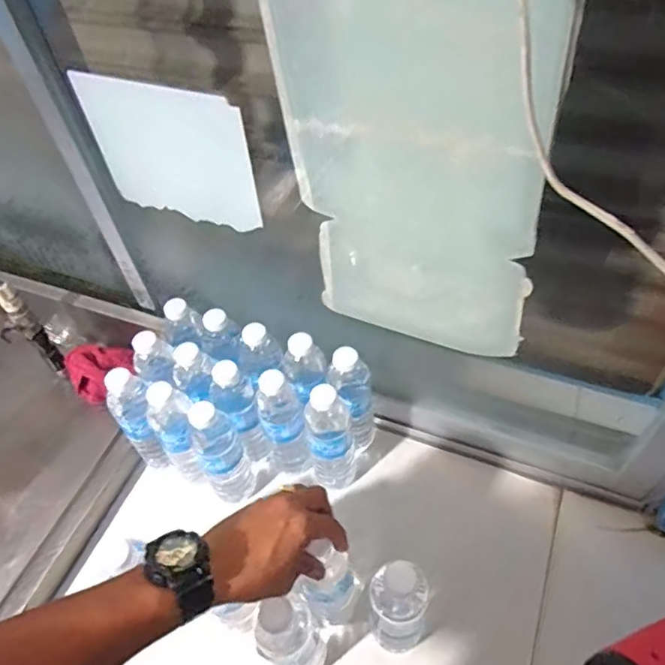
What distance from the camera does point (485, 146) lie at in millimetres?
455

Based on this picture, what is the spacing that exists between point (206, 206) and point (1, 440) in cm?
49.3

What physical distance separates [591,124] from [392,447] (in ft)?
1.625

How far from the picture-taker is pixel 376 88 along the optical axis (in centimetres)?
46.4

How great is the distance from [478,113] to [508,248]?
13.6 cm

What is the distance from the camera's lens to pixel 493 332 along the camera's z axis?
61.5 cm

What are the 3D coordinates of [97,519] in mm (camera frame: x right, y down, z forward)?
(-323, 257, 773)

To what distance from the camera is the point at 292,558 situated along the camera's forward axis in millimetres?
481

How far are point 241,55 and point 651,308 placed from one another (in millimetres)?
679

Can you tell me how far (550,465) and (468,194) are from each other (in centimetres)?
44.5

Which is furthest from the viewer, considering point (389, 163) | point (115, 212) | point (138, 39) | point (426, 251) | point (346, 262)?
point (138, 39)

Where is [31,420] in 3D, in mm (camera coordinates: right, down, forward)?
(-461, 135, 864)

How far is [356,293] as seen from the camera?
654mm

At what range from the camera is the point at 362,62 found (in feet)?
1.486

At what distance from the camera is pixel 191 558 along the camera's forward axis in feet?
1.455

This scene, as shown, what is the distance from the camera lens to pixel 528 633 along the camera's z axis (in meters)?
0.653

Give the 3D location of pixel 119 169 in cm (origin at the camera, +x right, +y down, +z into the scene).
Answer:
(-25.5, -19.5, 67.5)

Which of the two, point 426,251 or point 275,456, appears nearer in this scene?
point 426,251

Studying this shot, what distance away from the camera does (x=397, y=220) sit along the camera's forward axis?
551 mm

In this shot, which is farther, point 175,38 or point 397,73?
point 175,38

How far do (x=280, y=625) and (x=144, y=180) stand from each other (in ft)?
1.663

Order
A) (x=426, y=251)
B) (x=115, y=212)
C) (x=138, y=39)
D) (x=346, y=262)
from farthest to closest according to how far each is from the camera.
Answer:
(x=138, y=39)
(x=115, y=212)
(x=346, y=262)
(x=426, y=251)

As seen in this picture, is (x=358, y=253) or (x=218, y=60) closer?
(x=358, y=253)
